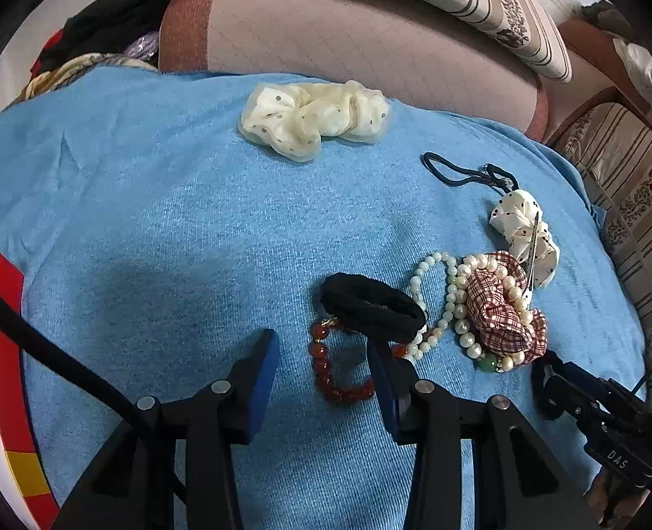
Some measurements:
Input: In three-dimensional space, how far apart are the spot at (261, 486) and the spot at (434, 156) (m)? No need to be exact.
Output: 0.28 m
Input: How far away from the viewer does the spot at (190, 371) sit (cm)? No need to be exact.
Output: 10 cm
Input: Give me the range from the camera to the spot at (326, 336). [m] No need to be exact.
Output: 0.12 m
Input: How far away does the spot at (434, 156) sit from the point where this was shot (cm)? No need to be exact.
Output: 22 cm
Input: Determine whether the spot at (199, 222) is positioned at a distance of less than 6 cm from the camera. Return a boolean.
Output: false
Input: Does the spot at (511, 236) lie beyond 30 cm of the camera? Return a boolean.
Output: false
